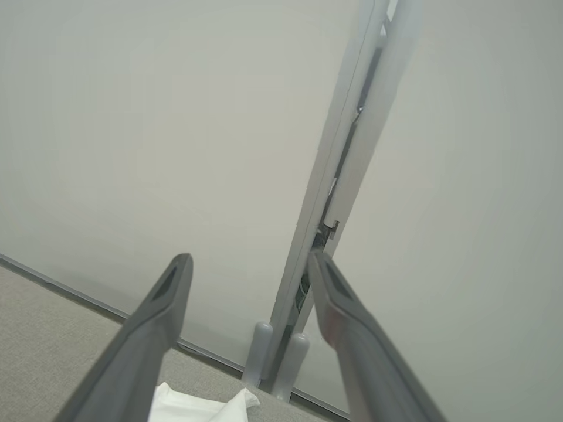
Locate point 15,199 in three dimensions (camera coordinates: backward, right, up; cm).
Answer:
(-61.5, -63.7, 3.1)

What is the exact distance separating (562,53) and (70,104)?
684 millimetres

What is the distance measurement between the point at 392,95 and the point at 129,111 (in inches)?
15.59

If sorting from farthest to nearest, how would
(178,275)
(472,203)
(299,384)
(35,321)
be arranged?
(299,384)
(472,203)
(35,321)
(178,275)

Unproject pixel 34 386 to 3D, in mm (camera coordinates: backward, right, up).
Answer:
(-240, -243, -174)

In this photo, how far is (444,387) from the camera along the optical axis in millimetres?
490

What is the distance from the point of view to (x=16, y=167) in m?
0.577

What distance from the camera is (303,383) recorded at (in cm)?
55.8

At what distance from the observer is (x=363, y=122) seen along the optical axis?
0.394 meters

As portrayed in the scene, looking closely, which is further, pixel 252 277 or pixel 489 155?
pixel 252 277

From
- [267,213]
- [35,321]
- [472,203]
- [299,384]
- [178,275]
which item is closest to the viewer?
[178,275]

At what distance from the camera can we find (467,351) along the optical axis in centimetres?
46.0

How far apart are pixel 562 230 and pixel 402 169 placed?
0.659 feet

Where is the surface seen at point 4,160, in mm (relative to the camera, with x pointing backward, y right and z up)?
(-579, -622, 117)

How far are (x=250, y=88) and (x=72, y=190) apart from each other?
435mm

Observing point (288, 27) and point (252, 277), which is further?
point (252, 277)

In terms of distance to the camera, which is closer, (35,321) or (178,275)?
(178,275)

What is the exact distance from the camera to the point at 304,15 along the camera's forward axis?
367mm

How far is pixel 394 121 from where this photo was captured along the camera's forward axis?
0.390m

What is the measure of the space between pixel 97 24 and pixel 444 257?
0.617 m

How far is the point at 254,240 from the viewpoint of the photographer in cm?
49.3

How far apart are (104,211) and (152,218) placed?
0.383ft

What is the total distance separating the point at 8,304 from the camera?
1.057ft
